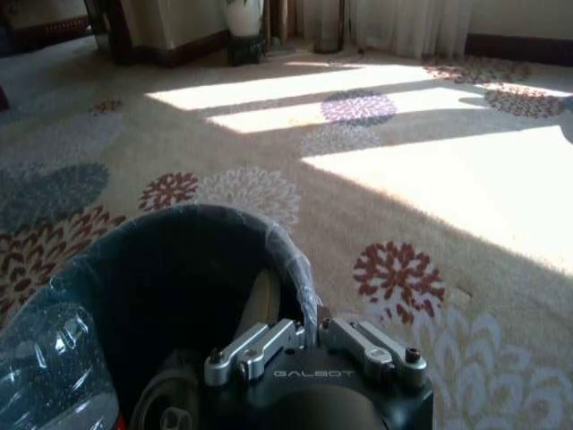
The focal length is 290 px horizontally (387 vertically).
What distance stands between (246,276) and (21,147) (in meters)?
1.768

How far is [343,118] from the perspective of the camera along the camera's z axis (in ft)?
4.456

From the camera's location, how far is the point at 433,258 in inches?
29.98

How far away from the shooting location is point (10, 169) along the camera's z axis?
4.156 ft

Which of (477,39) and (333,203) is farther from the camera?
(477,39)

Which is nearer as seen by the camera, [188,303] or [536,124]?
[188,303]

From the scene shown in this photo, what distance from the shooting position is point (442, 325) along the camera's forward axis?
63.3 centimetres

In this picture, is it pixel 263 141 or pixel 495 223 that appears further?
pixel 263 141

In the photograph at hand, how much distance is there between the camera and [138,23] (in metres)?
2.259

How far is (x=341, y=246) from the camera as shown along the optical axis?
81.4 cm

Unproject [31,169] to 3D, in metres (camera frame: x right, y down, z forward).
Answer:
(-1.126, -0.166, 1.261)

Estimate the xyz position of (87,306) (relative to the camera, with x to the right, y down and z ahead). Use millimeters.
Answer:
(-157, 49, 223)

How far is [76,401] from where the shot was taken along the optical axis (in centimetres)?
20.1

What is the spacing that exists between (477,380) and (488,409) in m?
0.043

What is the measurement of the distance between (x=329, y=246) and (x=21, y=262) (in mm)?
914

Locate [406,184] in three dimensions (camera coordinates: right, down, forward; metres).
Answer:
(0.386, -0.090, 0.978)

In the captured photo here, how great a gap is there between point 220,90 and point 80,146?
29.68 inches

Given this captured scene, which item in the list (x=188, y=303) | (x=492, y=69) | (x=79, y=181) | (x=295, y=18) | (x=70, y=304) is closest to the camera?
(x=70, y=304)

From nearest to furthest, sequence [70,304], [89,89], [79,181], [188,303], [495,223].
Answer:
[70,304] < [188,303] < [495,223] < [79,181] < [89,89]

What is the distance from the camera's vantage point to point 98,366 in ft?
0.711

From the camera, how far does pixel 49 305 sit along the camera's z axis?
0.203m

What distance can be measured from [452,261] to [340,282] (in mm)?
293

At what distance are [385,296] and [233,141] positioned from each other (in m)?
0.864
